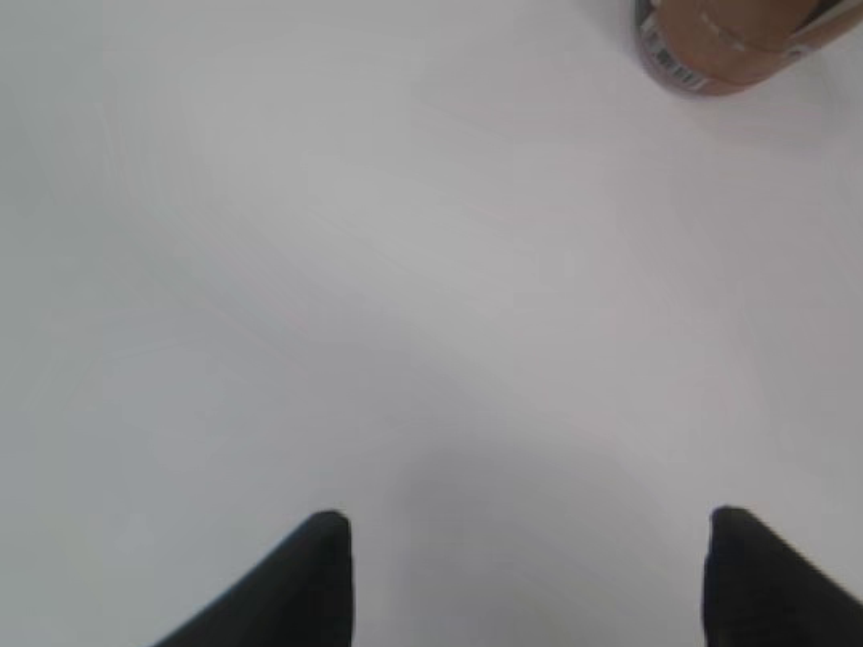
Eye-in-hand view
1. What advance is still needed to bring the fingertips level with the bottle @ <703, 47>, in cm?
That'd be 16.3 centimetres.
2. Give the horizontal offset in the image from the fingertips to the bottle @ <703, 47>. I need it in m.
From here, 0.055 metres to the right.
